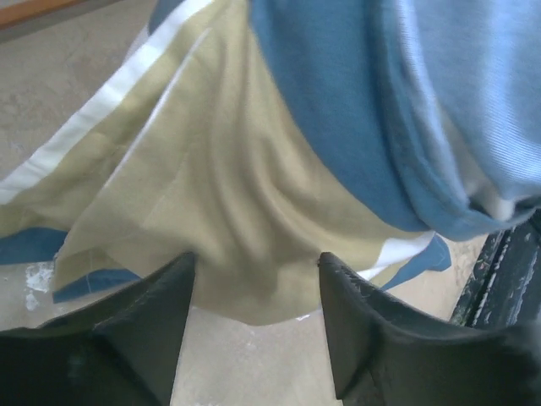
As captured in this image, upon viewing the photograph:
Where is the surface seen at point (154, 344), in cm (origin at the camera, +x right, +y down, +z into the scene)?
(-3.5, 4.0, 9.4)

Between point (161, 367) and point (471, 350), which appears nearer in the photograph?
point (471, 350)

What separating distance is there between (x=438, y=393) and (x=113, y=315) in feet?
0.23

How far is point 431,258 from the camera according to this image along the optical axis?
0.42 m

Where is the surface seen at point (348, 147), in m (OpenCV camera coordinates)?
(0.029, -0.023, 0.130)

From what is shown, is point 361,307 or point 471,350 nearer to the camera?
point 471,350

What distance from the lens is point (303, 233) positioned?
0.474 ft

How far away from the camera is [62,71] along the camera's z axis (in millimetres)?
267

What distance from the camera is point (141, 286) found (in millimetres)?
102

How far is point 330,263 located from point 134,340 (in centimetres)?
7.6

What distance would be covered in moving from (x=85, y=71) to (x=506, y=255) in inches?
24.22

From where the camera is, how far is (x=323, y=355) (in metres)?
0.33

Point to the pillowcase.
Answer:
[254, 194]

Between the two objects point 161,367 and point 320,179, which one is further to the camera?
point 320,179

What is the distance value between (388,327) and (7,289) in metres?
0.26

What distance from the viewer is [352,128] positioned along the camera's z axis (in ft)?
0.42

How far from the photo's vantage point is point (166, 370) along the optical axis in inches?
4.14

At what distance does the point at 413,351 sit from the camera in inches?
2.00
